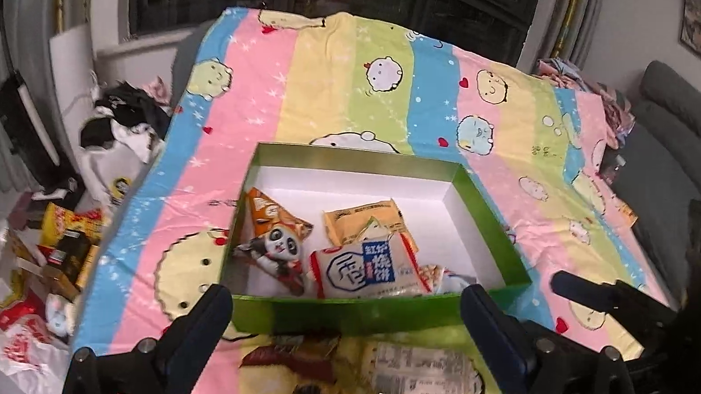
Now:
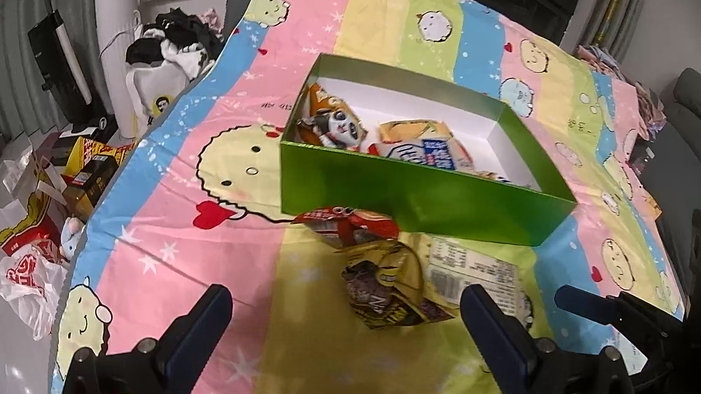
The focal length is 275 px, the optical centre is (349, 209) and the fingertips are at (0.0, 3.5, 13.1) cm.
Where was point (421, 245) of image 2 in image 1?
[366, 351]
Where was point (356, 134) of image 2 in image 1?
[294, 249]
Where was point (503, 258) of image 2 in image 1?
[453, 343]
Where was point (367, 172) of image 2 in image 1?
[303, 310]
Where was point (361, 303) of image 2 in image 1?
out of view
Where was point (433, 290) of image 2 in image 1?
out of view
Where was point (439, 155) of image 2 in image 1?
[379, 262]
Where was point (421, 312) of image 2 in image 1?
out of view
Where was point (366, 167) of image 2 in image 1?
[303, 309]
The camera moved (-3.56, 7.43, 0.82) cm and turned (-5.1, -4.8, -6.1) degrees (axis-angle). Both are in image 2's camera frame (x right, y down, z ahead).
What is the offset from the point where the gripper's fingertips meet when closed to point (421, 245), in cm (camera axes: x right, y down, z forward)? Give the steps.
Match in image 1: (366, 351)
Lens distortion: too large to triangulate
Estimated depth ≈ 21.0 cm
Right of the camera ≈ 5.6 cm
Down from the camera ≈ 2.9 cm
From the fingertips = (right, down, depth) − fingertips = (5.6, 2.9, 21.0) − (0.0, 3.5, 13.1) = (5.6, -0.6, 7.9) cm
Between the fingers? no
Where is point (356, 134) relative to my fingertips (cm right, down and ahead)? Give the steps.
Match in image 1: (294, 249)
Lens distortion: small
Without the rotation = (294, 249) rotated by (5.1, 4.8, 6.1) degrees = (315, 219)
Disparity in y = 219 − 134 = 85 px
Pixels from centre = 219 − 209 = 10 px
Depth = (focal length × move down − pixels from centre × move ahead) / disparity = (275 × 7.43 − 10 × 0.82) / 85 = (2043.25 − 8.2) / 85 = 2035.05 / 85 = 23.9 cm
Right of the camera = (x − centre x) × depth / focal length = (356 − 349) × 23.9 / 275 = 0.6 cm
Down from the camera = (y − centre y) × depth / focal length = (134 − 209) × 23.9 / 275 = -6.5 cm
From the fingertips = (right, down, depth) − fingertips = (0.6, -6.5, 23.9) − (0.0, 3.5, 13.1) = (0.6, -10.0, 10.8) cm
Between the fingers? no
